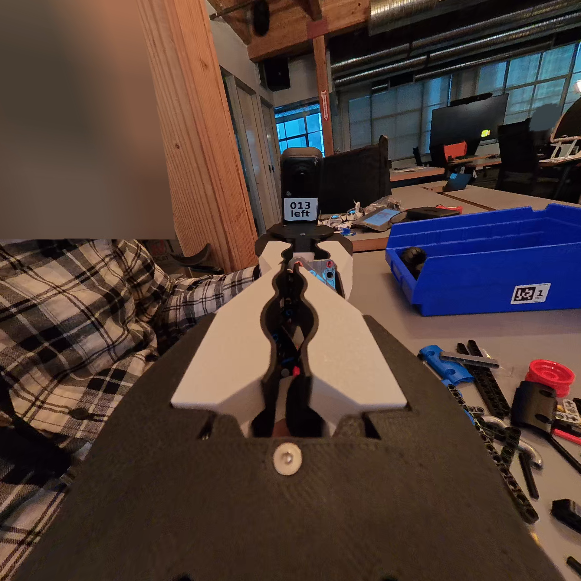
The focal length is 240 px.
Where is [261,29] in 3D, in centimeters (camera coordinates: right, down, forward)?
(-45.9, -414.3, 387.4)

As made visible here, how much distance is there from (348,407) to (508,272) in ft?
1.237

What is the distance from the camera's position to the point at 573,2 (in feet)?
12.053

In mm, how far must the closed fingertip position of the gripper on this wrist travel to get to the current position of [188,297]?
272

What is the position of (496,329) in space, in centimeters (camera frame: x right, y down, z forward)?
(27.6, 5.3, 32.7)

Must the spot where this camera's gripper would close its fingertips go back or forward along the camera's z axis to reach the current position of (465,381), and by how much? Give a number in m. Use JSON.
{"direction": "forward", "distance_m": 0.108}

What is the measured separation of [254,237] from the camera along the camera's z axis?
0.778 meters

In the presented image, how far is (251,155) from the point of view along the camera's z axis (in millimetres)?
4275

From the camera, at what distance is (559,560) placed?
0.146 metres

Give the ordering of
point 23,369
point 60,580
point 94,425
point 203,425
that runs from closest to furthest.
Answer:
1. point 60,580
2. point 203,425
3. point 23,369
4. point 94,425

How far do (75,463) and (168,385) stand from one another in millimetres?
199

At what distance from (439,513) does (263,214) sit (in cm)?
484.7

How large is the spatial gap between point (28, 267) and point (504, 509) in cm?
28.7

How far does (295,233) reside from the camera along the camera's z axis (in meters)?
0.268

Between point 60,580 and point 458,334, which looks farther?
point 458,334

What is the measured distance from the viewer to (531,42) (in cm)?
461.7

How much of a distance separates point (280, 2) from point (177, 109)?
5200mm

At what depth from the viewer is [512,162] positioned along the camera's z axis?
81.34 inches

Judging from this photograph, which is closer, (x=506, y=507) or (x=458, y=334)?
(x=506, y=507)

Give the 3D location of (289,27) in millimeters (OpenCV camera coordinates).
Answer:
(-22, -4229, 3923)

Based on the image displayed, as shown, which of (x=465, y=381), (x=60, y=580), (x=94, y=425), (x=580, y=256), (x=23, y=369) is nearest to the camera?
(x=60, y=580)

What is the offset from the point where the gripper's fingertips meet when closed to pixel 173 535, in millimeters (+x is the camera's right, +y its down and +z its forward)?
(-20, 55, -113)

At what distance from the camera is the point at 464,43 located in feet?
14.469

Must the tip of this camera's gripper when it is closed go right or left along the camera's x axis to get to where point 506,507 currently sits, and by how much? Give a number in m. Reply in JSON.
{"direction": "right", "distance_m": 0.041}

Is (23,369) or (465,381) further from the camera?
(465,381)

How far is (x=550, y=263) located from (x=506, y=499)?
393 millimetres

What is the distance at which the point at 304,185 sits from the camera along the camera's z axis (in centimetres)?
26.6
